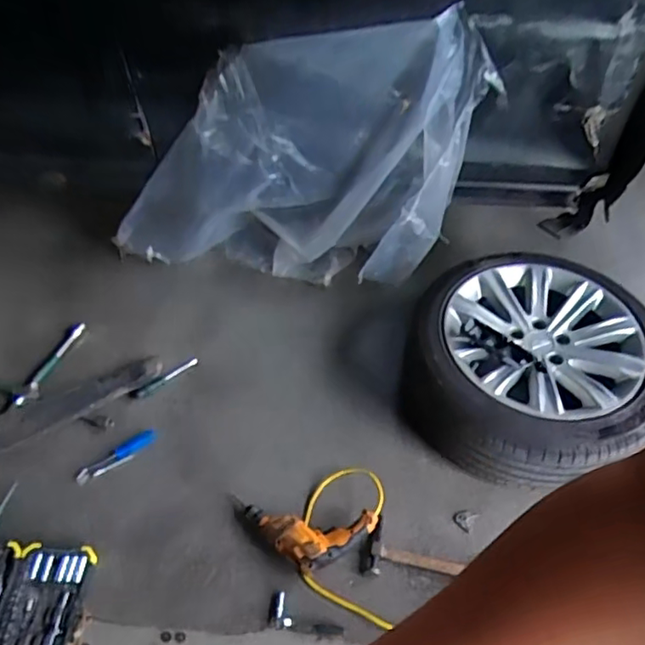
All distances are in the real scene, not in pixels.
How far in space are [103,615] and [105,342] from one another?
0.760 meters

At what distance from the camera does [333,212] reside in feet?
5.256

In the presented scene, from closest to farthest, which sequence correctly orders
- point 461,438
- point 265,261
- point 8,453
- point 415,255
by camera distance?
point 461,438, point 8,453, point 415,255, point 265,261

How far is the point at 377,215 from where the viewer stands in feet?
5.331

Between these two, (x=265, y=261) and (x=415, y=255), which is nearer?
(x=415, y=255)

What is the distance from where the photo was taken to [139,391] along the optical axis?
5.137 feet

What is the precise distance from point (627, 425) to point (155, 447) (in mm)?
1102

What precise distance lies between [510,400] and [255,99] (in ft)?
2.897

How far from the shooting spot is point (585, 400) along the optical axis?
130.9cm

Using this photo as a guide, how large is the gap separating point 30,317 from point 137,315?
12.52 inches

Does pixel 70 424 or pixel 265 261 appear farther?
pixel 265 261

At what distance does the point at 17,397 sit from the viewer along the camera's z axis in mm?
1549

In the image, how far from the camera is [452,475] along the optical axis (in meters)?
1.408

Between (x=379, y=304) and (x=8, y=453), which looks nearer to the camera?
(x=8, y=453)

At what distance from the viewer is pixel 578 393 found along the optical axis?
132.7cm

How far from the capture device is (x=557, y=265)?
156.7cm

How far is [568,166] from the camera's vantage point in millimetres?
1466

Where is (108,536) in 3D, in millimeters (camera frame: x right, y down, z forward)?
(-474, 475, 1313)

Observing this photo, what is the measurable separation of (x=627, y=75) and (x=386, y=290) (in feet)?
2.536

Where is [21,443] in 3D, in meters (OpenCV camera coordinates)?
(-0.725, 0.292, 1.448)

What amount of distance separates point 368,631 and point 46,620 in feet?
2.153

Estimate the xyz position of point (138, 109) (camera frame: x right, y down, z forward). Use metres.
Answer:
(-0.443, -0.513, 1.474)

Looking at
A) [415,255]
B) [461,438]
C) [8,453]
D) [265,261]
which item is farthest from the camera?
[265,261]
